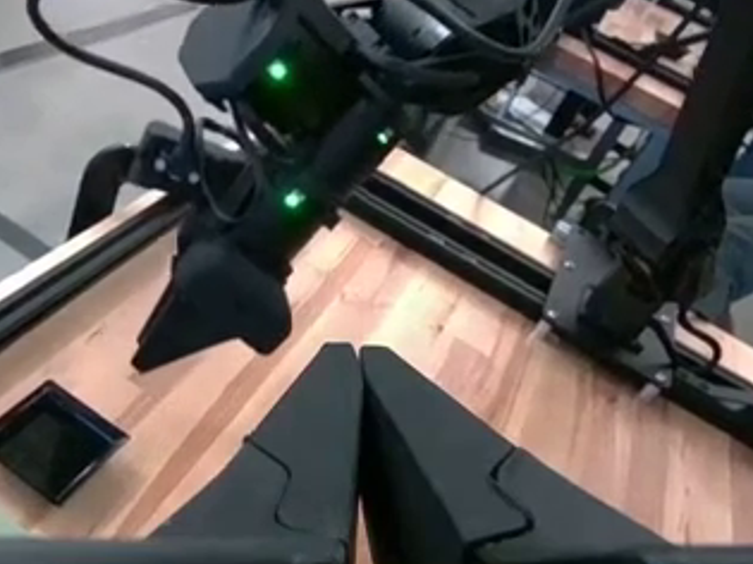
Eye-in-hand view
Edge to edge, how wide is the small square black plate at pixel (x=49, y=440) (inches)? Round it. 2
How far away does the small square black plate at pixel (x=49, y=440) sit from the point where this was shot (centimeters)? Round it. 44
